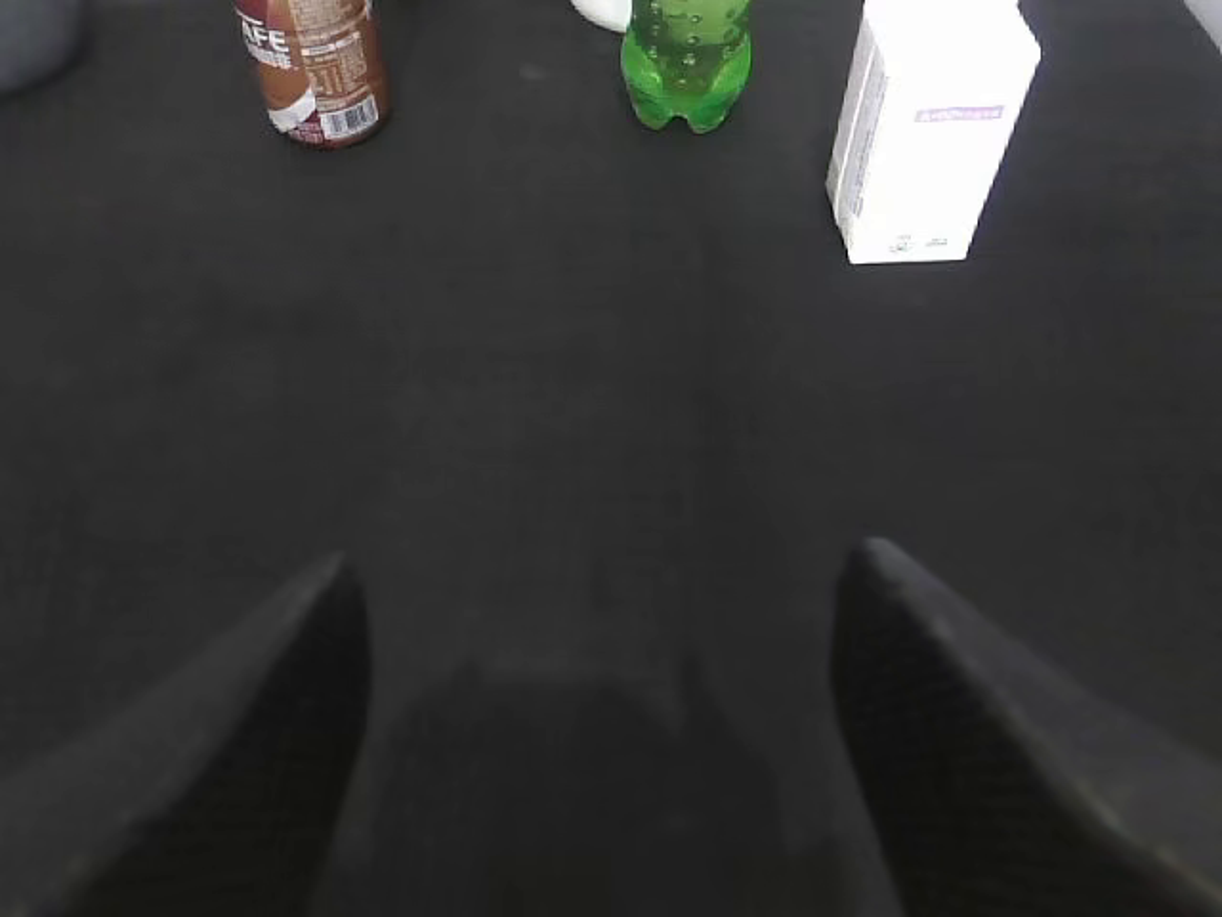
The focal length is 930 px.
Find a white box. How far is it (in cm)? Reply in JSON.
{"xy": [932, 127], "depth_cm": 33.2}
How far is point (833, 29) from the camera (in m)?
0.471
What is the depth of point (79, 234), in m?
0.395
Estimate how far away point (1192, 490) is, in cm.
30.6
